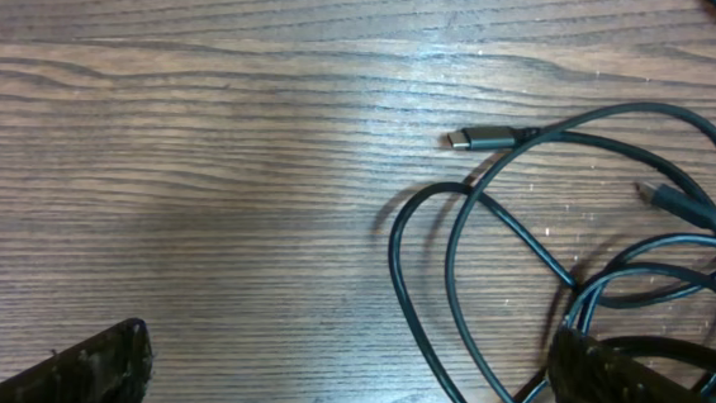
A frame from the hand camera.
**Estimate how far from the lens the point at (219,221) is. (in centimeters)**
About 18.2 cm.

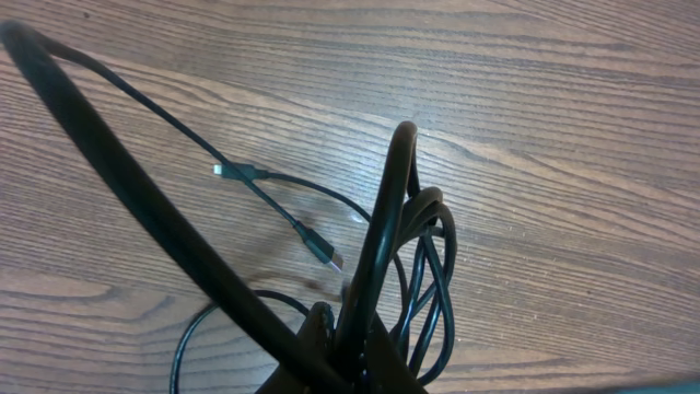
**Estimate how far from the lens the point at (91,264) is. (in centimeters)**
About 24.9 cm.

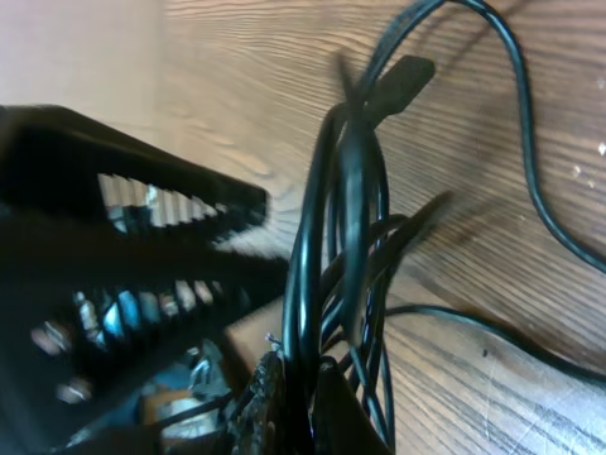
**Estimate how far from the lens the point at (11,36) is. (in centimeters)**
About 59.5 cm.

